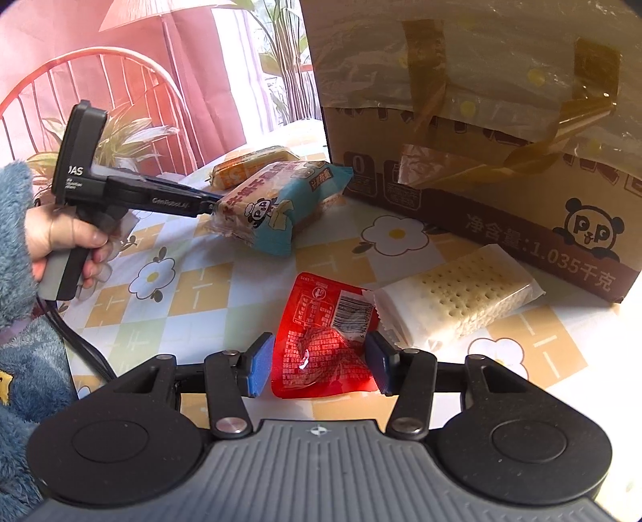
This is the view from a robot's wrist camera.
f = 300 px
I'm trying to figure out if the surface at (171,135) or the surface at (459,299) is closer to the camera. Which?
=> The surface at (459,299).
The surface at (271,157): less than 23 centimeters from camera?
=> No.
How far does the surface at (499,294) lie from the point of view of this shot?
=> Approx. 15.4 centimeters.
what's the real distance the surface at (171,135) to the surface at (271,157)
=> Approx. 23.7 centimeters.
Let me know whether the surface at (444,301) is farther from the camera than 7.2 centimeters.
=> Yes.
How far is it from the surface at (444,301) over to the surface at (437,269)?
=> Approx. 2.7 centimeters.
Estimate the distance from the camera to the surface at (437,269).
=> Approx. 18.0 centimeters.
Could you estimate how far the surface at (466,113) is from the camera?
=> Approx. 15.7 centimeters.
